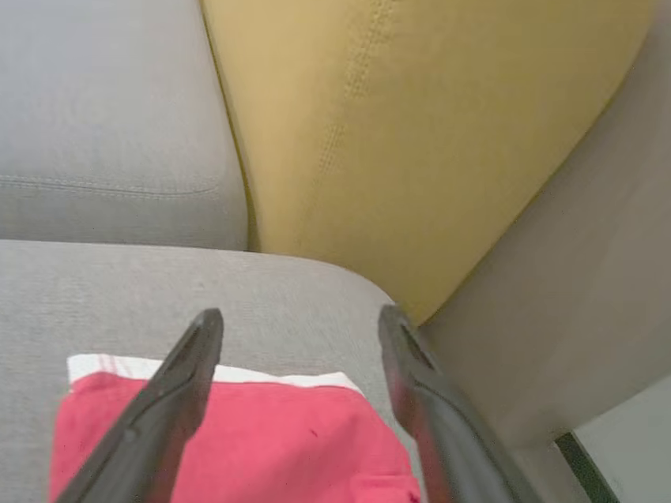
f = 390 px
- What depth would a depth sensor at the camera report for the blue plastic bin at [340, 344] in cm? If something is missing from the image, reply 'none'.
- none
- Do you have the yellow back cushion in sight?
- Yes
